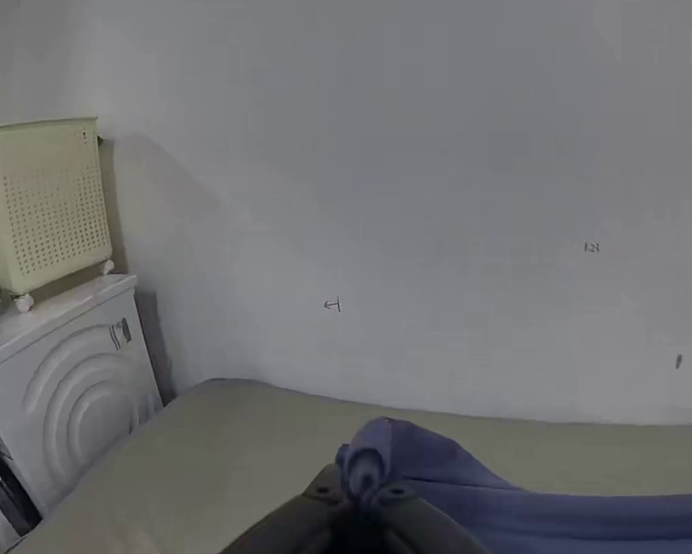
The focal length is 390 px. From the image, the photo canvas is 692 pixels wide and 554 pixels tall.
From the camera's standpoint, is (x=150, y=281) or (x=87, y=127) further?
(x=150, y=281)

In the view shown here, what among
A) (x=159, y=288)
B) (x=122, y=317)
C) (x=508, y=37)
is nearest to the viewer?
(x=508, y=37)

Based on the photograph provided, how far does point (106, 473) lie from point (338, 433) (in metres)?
0.577

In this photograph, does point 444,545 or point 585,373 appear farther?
point 585,373

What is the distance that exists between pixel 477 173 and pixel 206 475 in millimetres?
902

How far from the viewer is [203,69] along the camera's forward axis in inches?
36.34

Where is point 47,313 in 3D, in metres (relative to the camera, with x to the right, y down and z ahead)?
(-0.751, 0.076, 0.784)

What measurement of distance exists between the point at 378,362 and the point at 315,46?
82.8 centimetres

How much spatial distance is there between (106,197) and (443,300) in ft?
3.680

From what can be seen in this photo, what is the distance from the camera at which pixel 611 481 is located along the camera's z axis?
64.5cm

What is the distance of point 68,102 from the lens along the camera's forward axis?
1.079m

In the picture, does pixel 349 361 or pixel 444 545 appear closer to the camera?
pixel 444 545

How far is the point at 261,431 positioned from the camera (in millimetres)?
899

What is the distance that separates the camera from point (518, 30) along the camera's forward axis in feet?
2.290

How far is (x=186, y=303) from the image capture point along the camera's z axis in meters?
1.165

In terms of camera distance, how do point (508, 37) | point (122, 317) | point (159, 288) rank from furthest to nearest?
point (159, 288)
point (122, 317)
point (508, 37)

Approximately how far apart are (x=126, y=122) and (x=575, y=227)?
129.6 cm

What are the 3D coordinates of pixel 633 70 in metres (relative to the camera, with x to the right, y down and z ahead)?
(0.642, -0.489, 0.641)

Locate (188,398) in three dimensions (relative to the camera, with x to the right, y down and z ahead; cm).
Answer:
(-45.6, 34.1, 101.4)

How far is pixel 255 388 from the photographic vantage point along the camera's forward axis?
1.091 metres

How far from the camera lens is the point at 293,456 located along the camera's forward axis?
0.813 meters

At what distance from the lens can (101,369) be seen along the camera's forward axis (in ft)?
2.985

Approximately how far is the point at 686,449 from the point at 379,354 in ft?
2.952
